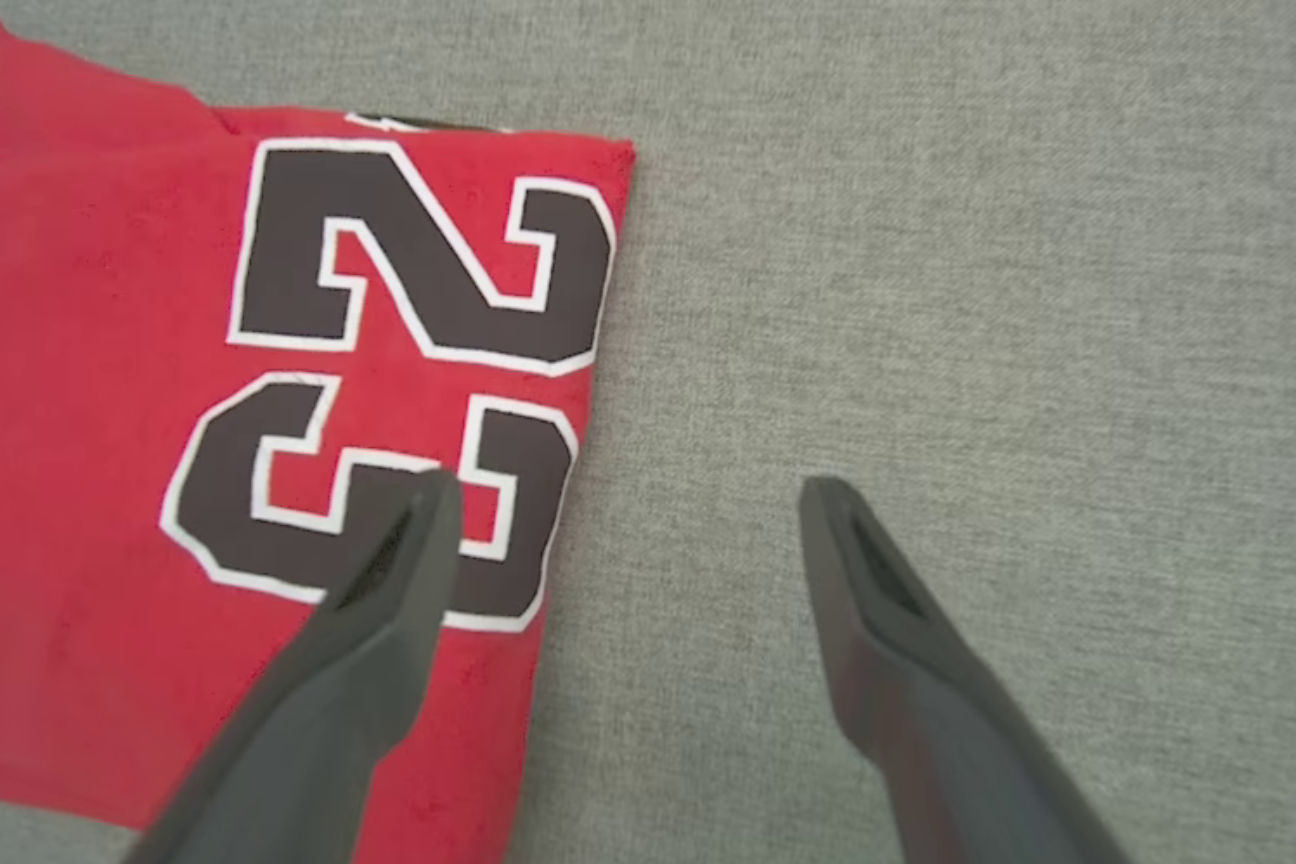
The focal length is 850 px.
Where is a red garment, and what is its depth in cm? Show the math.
Pixel: (9, 587)
Edge pixels: (78, 812), (229, 109)
Apparent size = sqrt((229 - 78)**2 + (812 - 109)**2) = 719 px
True size ~ 16.3 cm
Depth = focal length * true size / apparent size = 850 * 16.3 / 719 = 19.3 cm
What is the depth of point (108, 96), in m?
0.204
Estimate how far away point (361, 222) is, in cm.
17.7
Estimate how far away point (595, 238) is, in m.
0.173
